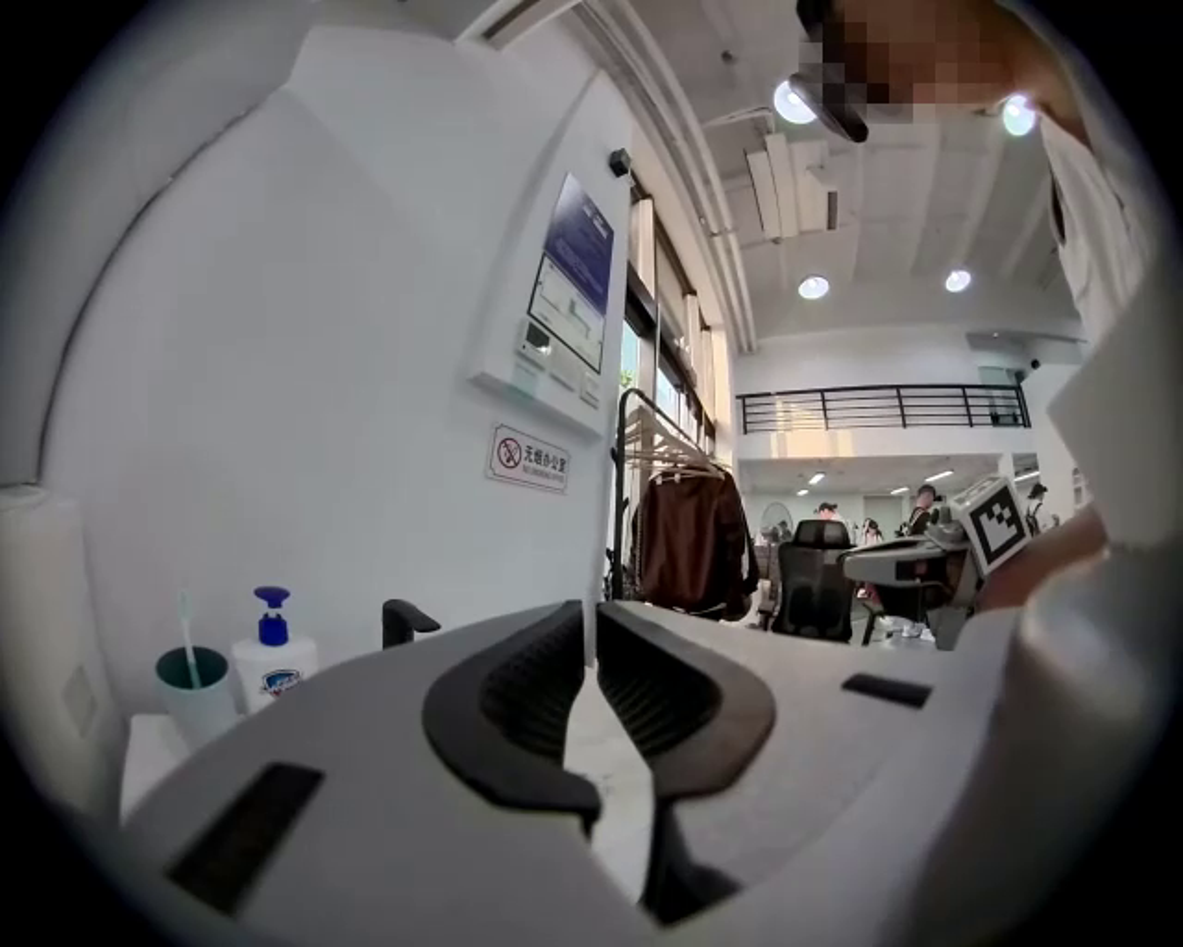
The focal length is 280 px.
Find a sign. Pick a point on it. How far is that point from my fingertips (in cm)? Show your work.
Where the fingertips would meet: pixel (607, 593), depth ≈ 11.0 cm
Sign: pixel (529, 454), depth ≈ 62.2 cm
Forward = object depth - fingertip depth = 62.2 - 11.0 = 51.2 cm
Right of the fingertips ≈ -14.1 cm
Down from the fingertips ≈ -7.9 cm
Distance = √(forward² + right² + down²) = √(51.2² + (-14.1)² + (-7.9)²) = 53.7 cm
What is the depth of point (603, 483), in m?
0.83
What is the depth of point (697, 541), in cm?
124.4
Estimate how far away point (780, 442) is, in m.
4.54
